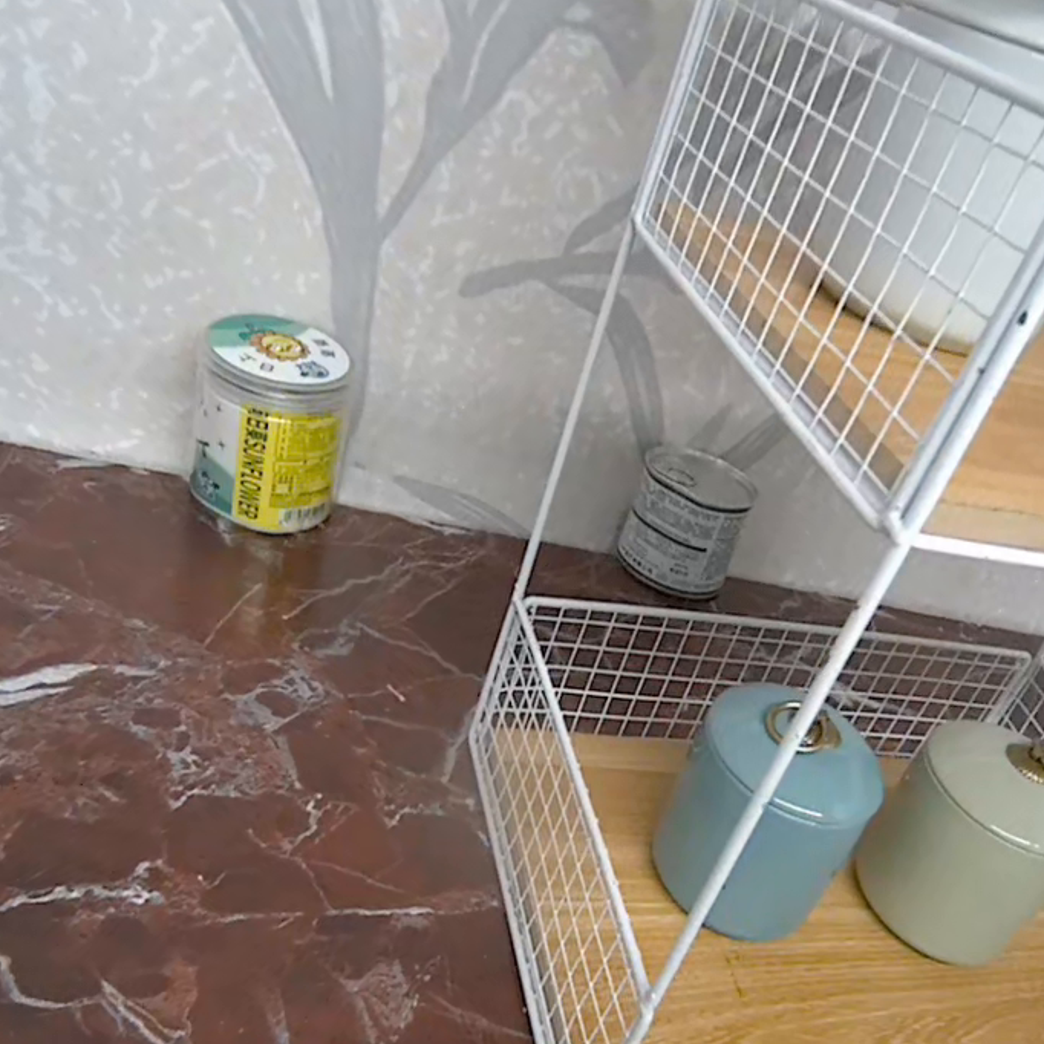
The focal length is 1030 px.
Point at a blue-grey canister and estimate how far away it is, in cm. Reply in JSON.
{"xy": [830, 792], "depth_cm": 39.7}
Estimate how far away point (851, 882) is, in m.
0.48
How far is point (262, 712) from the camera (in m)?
0.47
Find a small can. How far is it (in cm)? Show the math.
Position in the image: (270, 403)
Endpoints: (194, 416), (343, 432)
Apparent size = √((343 − 194)² + (432 − 416)²) = 150 px
True size ≈ 7.9 cm
Depth = focal length × true size / apparent size = 1030 × 7.9 / 150 = 54.2 cm
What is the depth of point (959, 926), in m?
0.45
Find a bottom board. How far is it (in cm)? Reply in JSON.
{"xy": [821, 1027], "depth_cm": 41.6}
